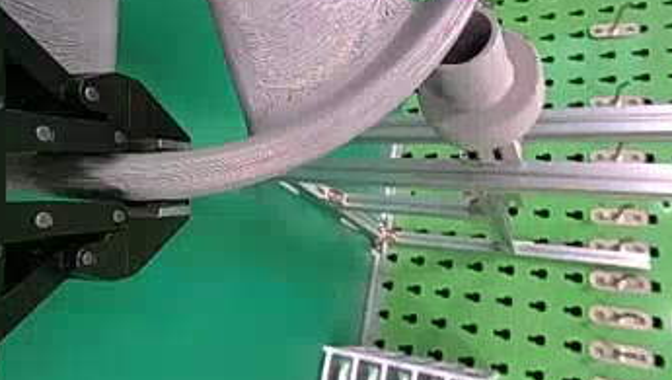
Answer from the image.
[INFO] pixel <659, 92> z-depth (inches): 27
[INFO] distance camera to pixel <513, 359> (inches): 26
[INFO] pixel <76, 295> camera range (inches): 12
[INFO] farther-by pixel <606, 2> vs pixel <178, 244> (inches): 16
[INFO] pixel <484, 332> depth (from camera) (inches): 27
